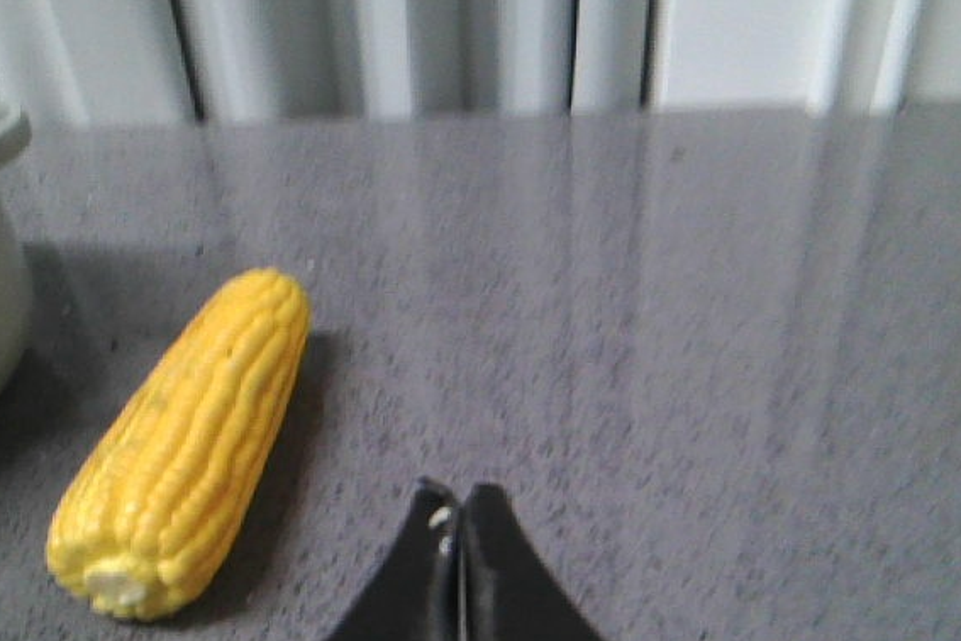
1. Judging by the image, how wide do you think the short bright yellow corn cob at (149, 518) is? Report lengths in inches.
2.0 inches
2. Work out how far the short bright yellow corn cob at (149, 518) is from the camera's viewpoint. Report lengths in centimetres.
22.8 centimetres
